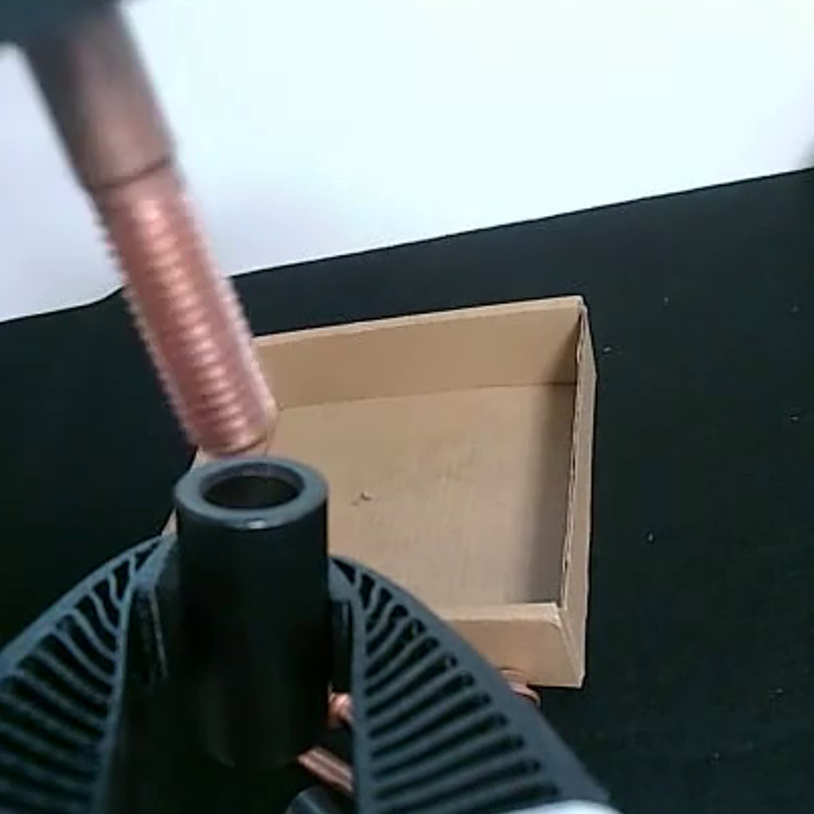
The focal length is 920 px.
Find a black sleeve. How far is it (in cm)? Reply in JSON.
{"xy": [243, 590], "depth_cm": 11.4}
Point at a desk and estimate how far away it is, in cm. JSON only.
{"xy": [770, 470], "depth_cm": 32.8}
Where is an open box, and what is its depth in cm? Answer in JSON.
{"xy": [438, 470], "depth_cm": 38.1}
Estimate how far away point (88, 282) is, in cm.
57.7
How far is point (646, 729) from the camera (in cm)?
28.0
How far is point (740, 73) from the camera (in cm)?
40.9
